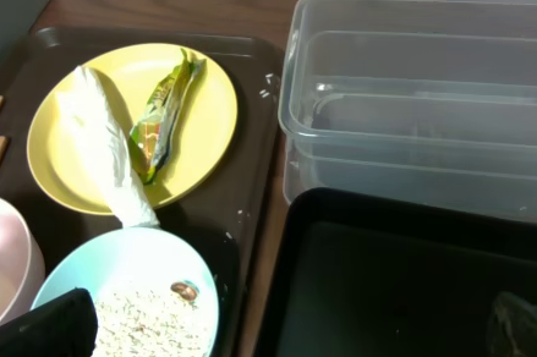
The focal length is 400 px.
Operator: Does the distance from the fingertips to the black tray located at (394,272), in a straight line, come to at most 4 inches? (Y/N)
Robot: N
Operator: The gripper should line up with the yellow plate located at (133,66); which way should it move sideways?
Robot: left
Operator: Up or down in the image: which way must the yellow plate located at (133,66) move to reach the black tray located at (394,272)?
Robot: down
